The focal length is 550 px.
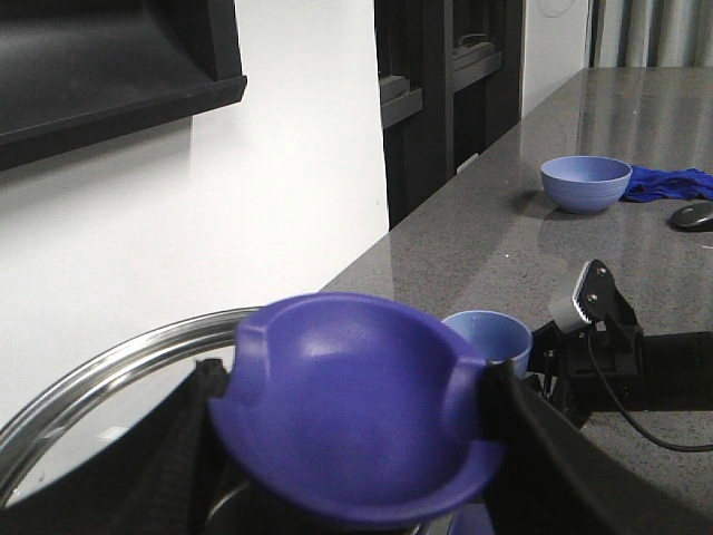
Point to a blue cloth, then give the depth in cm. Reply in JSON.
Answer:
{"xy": [667, 182], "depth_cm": 98.7}

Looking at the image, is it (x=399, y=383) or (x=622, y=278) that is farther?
(x=622, y=278)

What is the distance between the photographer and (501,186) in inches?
43.91

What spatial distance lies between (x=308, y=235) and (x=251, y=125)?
0.615 feet

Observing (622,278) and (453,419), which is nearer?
(453,419)

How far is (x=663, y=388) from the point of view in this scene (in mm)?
407

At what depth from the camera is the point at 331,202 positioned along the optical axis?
788 mm

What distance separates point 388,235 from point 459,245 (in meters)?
0.128

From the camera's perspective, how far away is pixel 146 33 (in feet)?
1.490

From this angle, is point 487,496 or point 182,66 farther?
point 182,66

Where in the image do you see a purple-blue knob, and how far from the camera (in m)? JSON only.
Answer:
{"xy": [358, 412], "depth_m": 0.114}

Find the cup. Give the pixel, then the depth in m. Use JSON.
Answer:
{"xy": [489, 341], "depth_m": 0.517}

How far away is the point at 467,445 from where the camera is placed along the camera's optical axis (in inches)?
4.12

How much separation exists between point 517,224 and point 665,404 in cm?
55.1

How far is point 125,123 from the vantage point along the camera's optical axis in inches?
16.23

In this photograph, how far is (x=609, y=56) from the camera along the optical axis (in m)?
2.324

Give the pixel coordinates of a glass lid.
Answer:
[100, 378]

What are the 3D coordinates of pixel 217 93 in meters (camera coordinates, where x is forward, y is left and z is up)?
(0.480, 0.121, 0.132)

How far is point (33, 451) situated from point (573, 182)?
851 mm

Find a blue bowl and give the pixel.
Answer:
(584,182)

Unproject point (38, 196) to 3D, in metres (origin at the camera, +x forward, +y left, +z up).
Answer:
(0.423, 0.243, 0.037)

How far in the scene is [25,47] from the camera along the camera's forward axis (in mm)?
374
